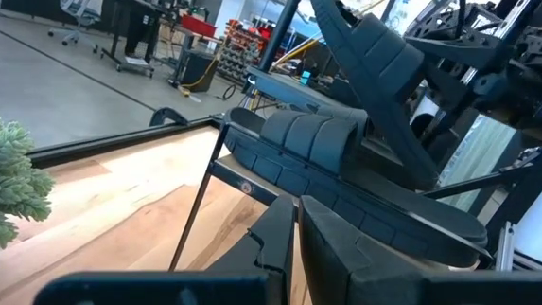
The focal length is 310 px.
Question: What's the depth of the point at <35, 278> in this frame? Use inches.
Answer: 9.9

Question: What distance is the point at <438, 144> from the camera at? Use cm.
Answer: 32.3

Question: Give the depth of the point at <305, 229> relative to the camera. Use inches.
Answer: 3.5

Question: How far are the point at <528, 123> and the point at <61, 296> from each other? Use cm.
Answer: 39.0

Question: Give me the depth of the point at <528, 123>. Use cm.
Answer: 30.2

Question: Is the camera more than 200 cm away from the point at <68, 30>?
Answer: Yep

